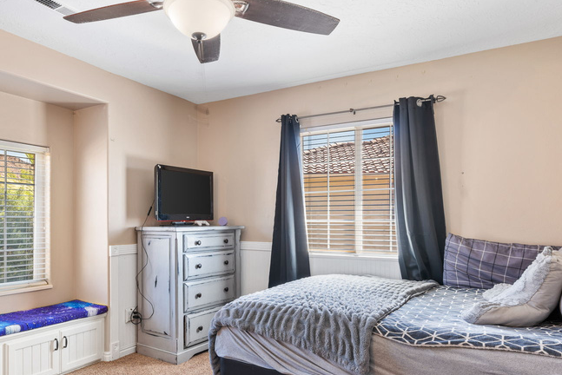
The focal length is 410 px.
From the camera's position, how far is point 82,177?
368cm

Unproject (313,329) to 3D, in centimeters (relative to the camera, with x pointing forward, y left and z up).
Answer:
(216, -16, -75)

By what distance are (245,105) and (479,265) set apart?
8.77ft

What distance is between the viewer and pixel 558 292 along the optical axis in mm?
2203

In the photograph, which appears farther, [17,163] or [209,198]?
[209,198]

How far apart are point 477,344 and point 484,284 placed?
1.33 meters

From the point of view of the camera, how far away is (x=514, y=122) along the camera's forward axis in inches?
130

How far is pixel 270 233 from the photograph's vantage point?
4213 millimetres

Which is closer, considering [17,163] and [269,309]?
[269,309]

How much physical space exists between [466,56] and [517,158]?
892 millimetres

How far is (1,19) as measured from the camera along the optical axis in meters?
2.66

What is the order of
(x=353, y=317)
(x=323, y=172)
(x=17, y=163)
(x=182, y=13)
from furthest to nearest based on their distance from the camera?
(x=323, y=172) > (x=17, y=163) > (x=353, y=317) > (x=182, y=13)

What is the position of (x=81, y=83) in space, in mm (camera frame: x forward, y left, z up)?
(3345, 1645, 844)

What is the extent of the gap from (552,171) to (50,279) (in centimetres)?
409

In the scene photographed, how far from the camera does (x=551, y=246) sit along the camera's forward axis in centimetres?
312

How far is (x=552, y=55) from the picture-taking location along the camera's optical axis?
3230 mm

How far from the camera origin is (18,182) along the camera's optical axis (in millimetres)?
3314

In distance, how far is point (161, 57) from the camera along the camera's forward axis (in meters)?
3.34

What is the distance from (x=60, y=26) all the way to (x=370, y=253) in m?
3.01

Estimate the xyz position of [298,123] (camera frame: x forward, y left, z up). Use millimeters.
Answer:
(4100, -151, 601)

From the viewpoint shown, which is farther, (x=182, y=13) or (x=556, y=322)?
(x=556, y=322)

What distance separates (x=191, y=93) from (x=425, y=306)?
3053 mm

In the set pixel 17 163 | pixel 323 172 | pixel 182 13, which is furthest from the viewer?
pixel 323 172
